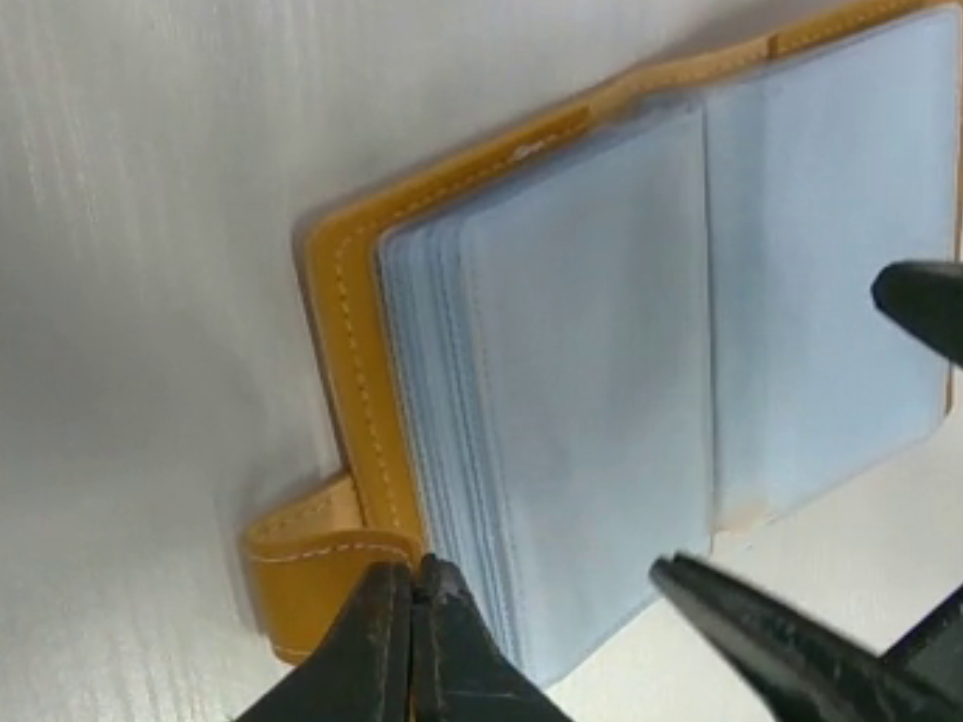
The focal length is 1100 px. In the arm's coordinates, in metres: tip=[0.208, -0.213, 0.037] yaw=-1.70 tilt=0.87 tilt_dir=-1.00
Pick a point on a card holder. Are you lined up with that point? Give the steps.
Card holder: pixel (602, 341)
Where the gripper would land if lowered straight down: (319, 540)
Error right in the image ≈ 0.056 m
Error up in the image ≈ 0.021 m
Image right, in the arm's axes = (cos(yaw), sin(yaw)) = (cos(-1.70), sin(-1.70)) = (-0.129, -0.992)
Image up, in the arm's axes = (-sin(yaw), cos(yaw)) = (0.992, -0.129)
Move = error right · image right + error up · image up = 0.056 · (-0.129, -0.992) + 0.021 · (0.992, -0.129) = (0.014, -0.058) m
Target = tip + move = (0.208, -0.213) + (0.014, -0.058) = (0.222, -0.271) m
Distance to move = √(0.014² + (-0.058)²) = 0.060 m
Lined up (within 0.02 m)? 0.060 ≥ 0.02, so no
